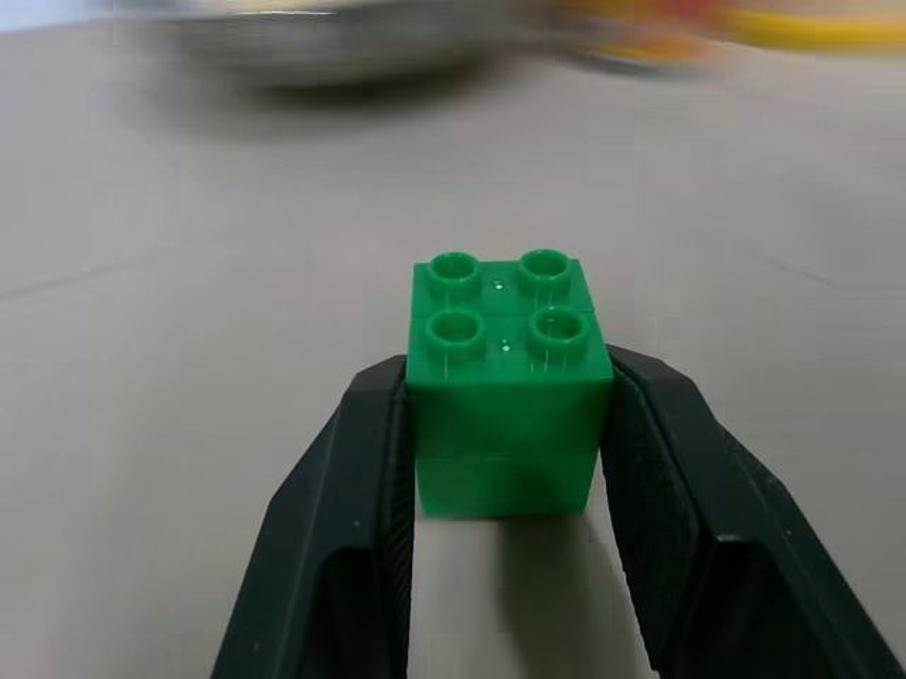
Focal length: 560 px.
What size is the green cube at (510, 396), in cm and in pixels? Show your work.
Physical span ~ 4.7 cm
Endpoints: (506, 262), (514, 515)
Apparent span = sqrt((514 - 506)**2 + (515 - 262)**2) = 253 px
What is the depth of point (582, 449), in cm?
9.6
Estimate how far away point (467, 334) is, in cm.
9.2
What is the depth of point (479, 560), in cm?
9.7
